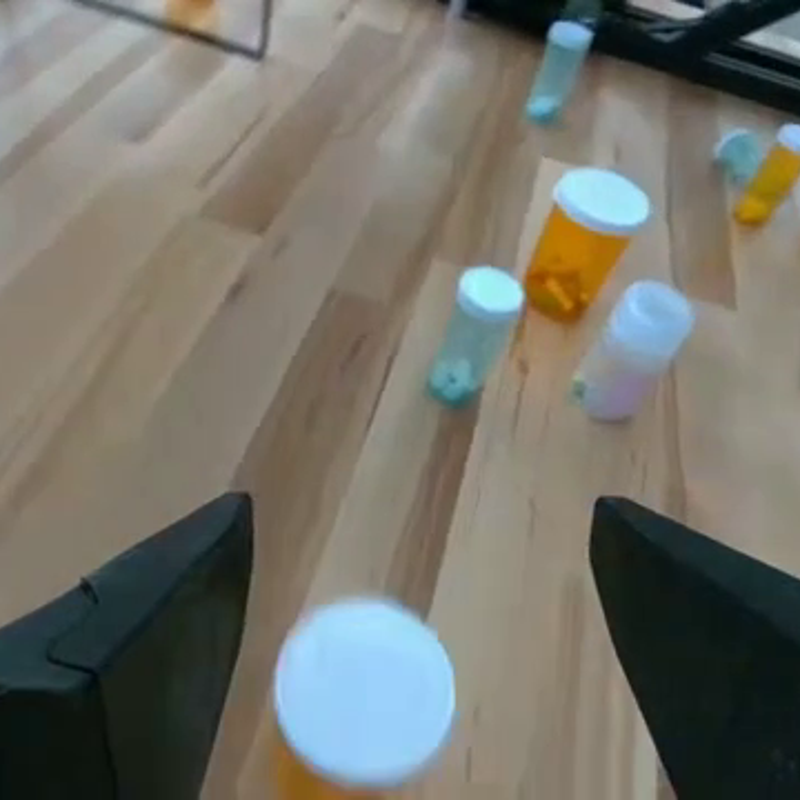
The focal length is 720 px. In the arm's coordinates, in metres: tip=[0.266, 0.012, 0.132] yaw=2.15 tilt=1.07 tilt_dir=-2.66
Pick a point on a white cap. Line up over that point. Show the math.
White cap: at (363, 681)
Spot straight below the gripper: (350, 711)
Offset right in the picture ~ 0.003 m
Offset up in the picture ~ 0.008 m
Picture right, in the arm's axes = (cos(yaw), sin(yaw)) = (cos(2.15), sin(2.15)) = (-0.547, 0.837)
Picture up, in the arm's axes = (-sin(yaw), cos(yaw)) = (-0.837, -0.547)
Move = offset right * picture right + offset up * picture up = 0.003 * (-0.547, 0.837) + 0.008 * (-0.837, -0.547) = (-0.008, -0.002) m
New position = tip + move = (0.266, 0.012) + (-0.008, -0.002) = (0.258, 0.010) m
Length of the move = sqrt((-0.008)**2 + (-0.002)**2) = 0.008 m
Lined up already (within 0.02 m)? 0.008 < 0.02, so yes
